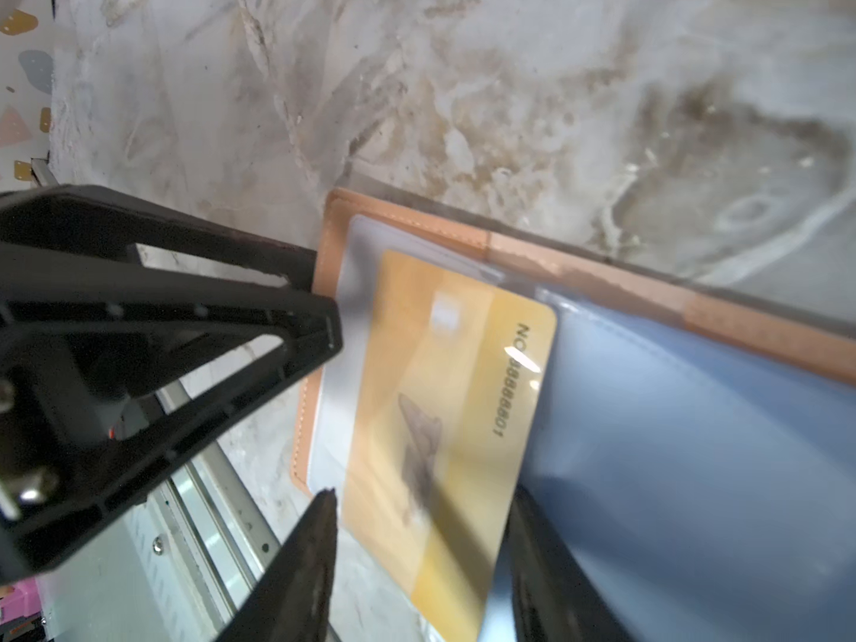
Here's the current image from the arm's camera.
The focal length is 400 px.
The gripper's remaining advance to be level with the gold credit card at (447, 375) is 0.7 in.
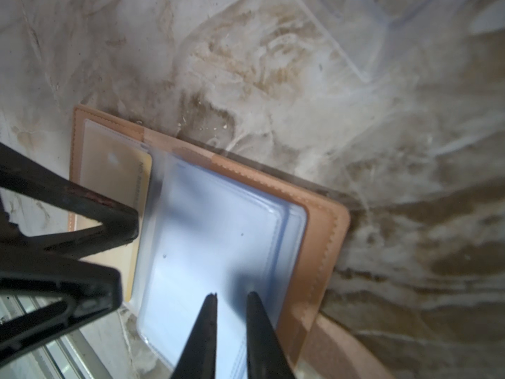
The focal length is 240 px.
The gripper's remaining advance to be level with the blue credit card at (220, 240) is 0.7 in.
